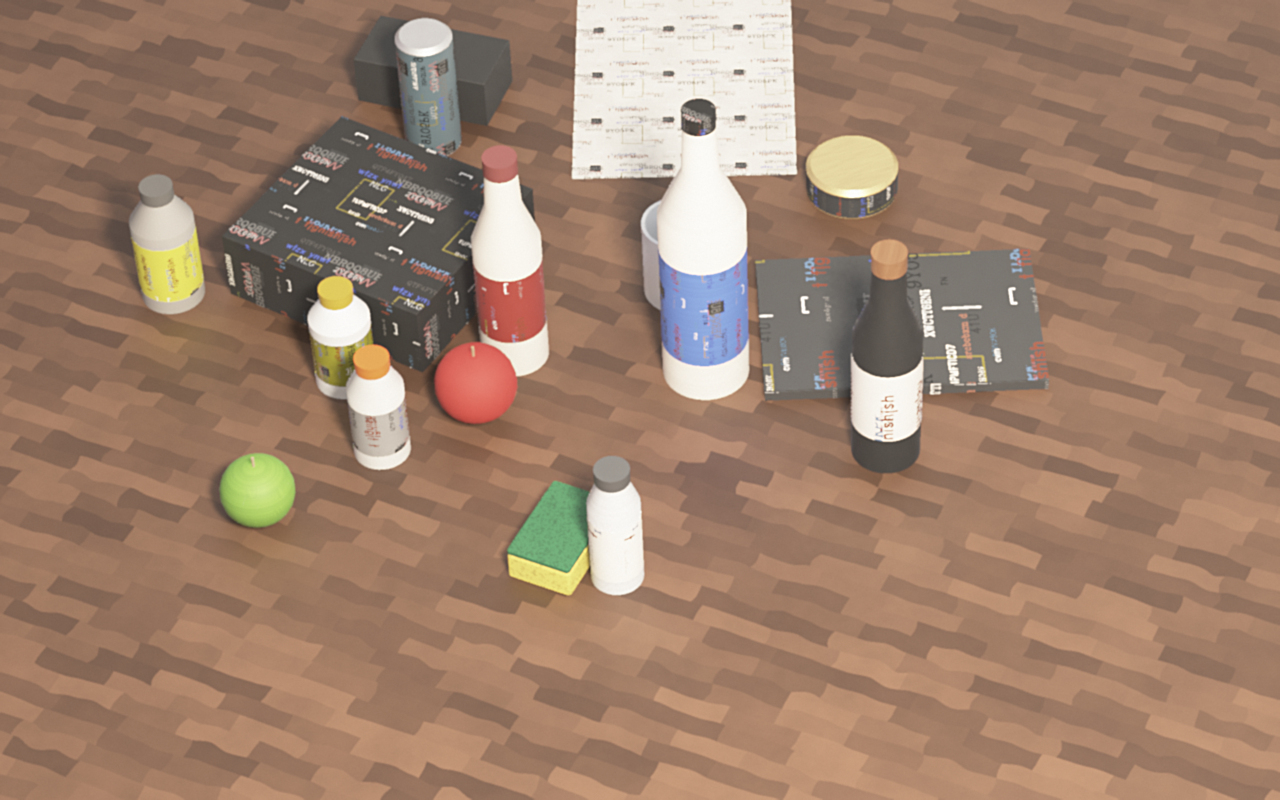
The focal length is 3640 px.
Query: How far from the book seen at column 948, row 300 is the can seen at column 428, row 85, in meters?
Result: 0.53 m
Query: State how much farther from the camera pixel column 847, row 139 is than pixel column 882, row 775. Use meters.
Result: 0.49 m
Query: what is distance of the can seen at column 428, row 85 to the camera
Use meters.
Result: 3.38 m
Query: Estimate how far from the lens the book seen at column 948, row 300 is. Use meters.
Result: 3.27 m
